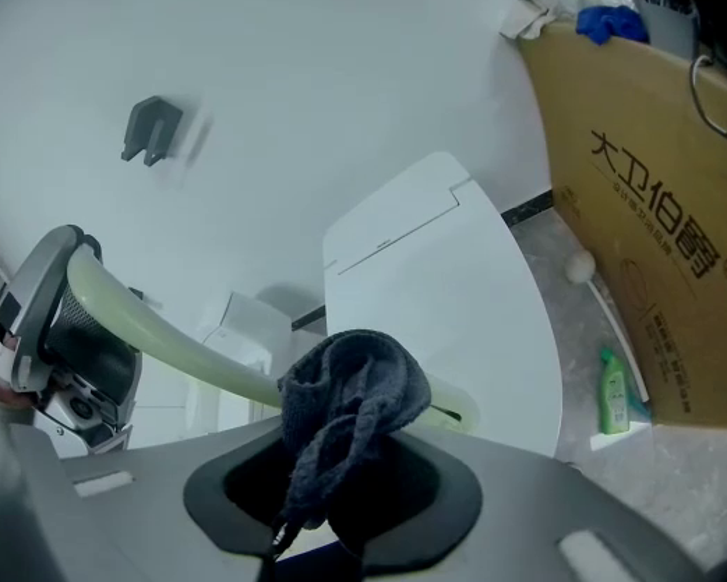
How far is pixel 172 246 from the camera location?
69.3 centimetres

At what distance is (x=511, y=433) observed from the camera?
198 millimetres

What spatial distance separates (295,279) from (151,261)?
0.755m

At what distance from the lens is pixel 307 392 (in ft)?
0.243

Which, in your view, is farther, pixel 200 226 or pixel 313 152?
pixel 200 226

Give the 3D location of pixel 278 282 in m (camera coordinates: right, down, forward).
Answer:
(-0.418, -0.046, 0.982)

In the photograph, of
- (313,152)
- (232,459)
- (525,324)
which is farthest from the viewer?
(313,152)

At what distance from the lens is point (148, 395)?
1257 mm

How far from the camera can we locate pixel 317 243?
80.4 centimetres

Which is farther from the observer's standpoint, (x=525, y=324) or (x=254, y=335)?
(x=254, y=335)

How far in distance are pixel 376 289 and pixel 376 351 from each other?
0.331 metres

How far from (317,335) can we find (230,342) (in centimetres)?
46.0

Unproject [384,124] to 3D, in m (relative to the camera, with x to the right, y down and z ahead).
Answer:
(0.065, -0.431, 0.479)

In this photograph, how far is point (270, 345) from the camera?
790mm

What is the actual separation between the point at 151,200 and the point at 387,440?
96.9 cm

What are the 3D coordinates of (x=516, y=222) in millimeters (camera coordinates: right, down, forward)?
(632, -286, 771)

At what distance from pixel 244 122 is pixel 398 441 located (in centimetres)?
68.8

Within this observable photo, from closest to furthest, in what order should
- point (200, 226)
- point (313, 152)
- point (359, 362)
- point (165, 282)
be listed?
point (359, 362) < point (313, 152) < point (200, 226) < point (165, 282)

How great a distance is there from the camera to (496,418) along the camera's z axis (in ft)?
0.714

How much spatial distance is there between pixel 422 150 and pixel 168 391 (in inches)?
105.59

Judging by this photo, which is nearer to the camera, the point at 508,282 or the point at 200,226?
the point at 508,282

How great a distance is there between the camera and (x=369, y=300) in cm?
42.8

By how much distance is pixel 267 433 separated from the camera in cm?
6.7
